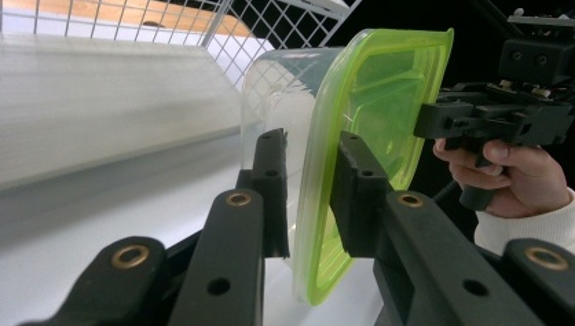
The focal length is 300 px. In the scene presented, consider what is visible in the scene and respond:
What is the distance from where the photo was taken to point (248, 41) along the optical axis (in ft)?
1.96

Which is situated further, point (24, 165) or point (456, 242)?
point (24, 165)

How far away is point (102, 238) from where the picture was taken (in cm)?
23.2

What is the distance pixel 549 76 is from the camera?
22.1cm

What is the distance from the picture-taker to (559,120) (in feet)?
0.71

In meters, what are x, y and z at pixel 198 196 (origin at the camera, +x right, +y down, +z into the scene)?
(-0.092, 0.034, 0.311)

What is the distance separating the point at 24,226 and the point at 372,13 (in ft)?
4.52

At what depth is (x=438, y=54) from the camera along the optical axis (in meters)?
0.19

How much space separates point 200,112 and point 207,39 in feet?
0.51

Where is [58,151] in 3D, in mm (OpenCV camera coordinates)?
(-182, -9, 236)

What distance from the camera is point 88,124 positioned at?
10.45 inches

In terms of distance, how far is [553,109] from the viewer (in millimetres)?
208

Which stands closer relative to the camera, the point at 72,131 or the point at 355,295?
the point at 72,131

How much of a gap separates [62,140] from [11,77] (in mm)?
71

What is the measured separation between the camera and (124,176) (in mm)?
274

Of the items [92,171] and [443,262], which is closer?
[443,262]

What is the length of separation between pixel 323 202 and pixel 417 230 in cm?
4.0

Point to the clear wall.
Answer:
(281, 99)
